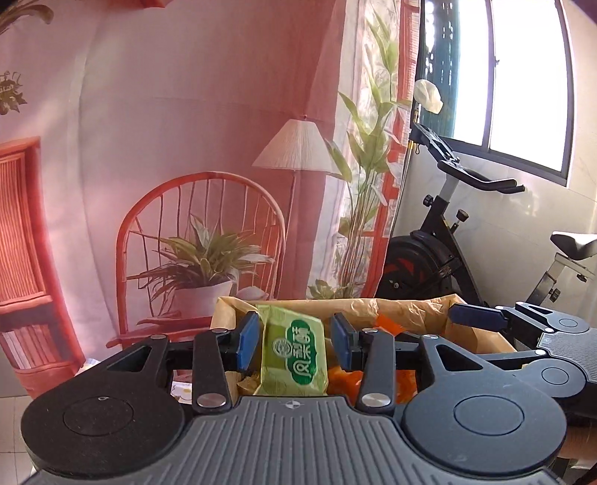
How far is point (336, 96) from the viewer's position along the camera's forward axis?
2.034ft

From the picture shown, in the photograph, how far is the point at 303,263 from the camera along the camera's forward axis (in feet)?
2.567

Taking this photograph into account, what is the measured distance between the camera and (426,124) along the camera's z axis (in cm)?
141.8

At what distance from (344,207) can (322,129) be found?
0.820 ft

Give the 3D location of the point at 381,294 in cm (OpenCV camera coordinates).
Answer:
(44.2, 20.8, 134.3)

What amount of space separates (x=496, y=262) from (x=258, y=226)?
115.0 cm

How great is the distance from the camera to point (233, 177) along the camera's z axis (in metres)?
0.547

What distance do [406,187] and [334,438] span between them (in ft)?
5.228

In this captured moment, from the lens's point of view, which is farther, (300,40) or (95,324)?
(300,40)

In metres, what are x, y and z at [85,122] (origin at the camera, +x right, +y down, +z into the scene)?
(-0.340, -0.213, 0.325)

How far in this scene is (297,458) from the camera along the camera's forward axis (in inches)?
1.69

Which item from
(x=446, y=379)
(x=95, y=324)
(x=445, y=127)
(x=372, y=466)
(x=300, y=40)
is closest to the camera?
(x=372, y=466)

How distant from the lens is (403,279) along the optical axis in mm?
1239

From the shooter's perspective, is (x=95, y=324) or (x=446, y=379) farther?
(x=95, y=324)

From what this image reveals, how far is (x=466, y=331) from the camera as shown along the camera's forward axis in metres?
0.284

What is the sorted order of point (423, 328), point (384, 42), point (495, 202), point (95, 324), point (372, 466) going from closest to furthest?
point (372, 466), point (423, 328), point (95, 324), point (384, 42), point (495, 202)

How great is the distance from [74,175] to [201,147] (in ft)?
0.803

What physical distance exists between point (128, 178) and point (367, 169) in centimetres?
65.2

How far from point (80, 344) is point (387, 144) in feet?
3.266

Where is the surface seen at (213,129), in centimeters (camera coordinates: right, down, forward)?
(-15.0, -23.5, 47.9)

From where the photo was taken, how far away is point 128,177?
1.358ft

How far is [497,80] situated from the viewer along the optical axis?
38.11 inches
